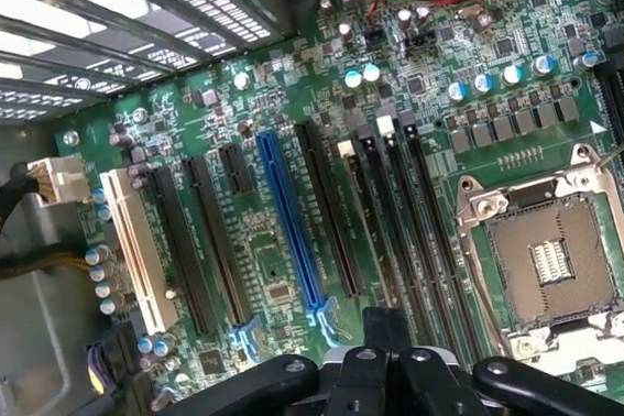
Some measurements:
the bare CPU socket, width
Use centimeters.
5

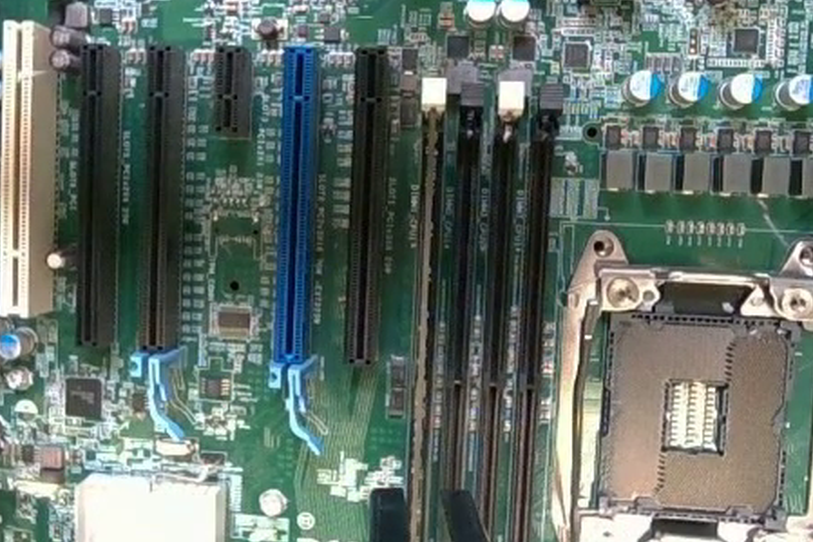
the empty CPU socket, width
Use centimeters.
5

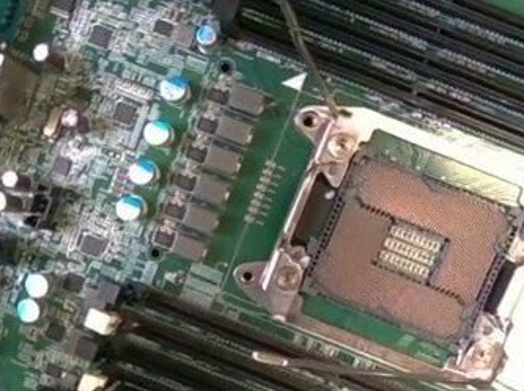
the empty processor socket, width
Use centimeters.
6

